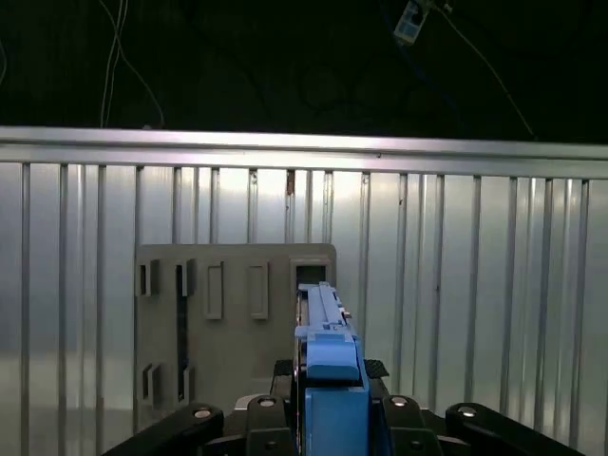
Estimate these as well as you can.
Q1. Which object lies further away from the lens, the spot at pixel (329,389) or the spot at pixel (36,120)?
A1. spot at pixel (36,120)

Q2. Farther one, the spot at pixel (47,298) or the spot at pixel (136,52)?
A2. spot at pixel (136,52)

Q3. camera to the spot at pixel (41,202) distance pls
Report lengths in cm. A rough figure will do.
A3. 40

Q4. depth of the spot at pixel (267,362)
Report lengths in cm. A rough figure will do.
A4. 39

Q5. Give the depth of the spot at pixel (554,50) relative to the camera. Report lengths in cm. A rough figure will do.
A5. 122

